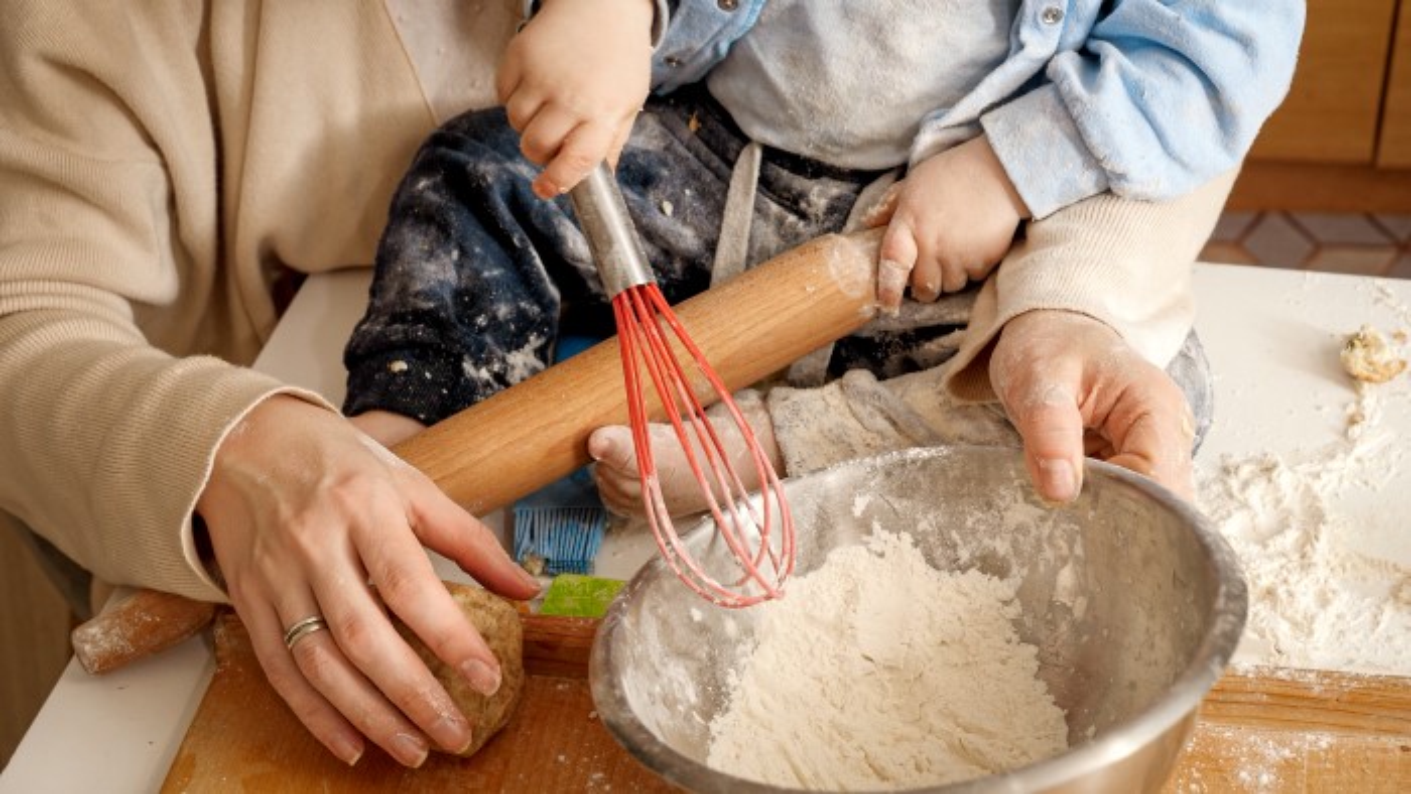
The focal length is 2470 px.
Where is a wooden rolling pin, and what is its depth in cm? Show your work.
Location: (573, 412)
Edges: (77, 653), (875, 260)
Size in pixels = √((875 - 77)² + (653 - 260)²) = 890 px
True size ≈ 38.8 cm
Depth = focal length × true size / size in pixels = 2470 × 38.8 / 890 = 107.7 cm
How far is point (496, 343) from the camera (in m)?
1.16
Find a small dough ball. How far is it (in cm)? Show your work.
Location: (504, 649)
Edges: (474, 585), (484, 744)
Size in pixels = √((484 - 474)² + (744 - 585)²) = 159 px
True size ≈ 6.4 cm
Depth = focal length × true size / size in pixels = 2470 × 6.4 / 159 = 99.4 cm
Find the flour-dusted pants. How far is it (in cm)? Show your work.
Location: (545, 277)
Edges: (375, 271), (1192, 337)
Size in pixels = √((1192 - 375)² + (337 - 271)²) = 820 px
True size ≈ 39.0 cm
Depth = focal length × true size / size in pixels = 2470 × 39.0 / 820 = 117.5 cm
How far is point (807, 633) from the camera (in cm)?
98.8
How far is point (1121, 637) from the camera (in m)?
0.96
